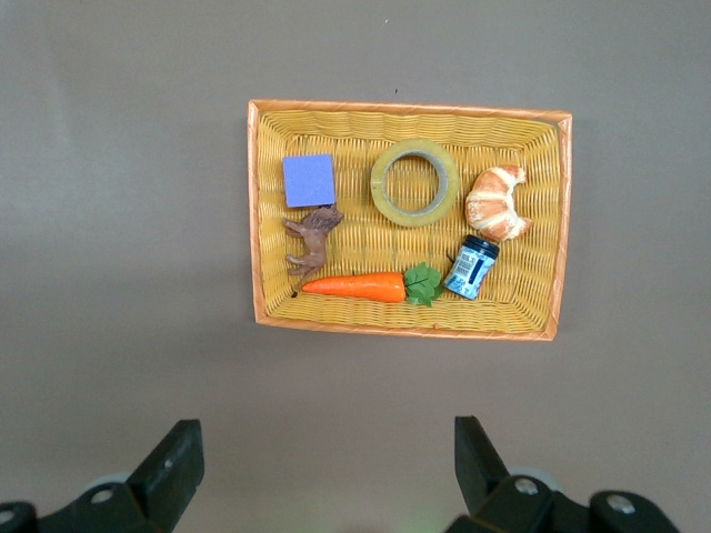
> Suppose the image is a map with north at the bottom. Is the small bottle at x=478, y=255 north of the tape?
yes
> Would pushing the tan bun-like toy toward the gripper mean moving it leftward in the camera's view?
yes
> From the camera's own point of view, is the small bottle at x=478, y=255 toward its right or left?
right
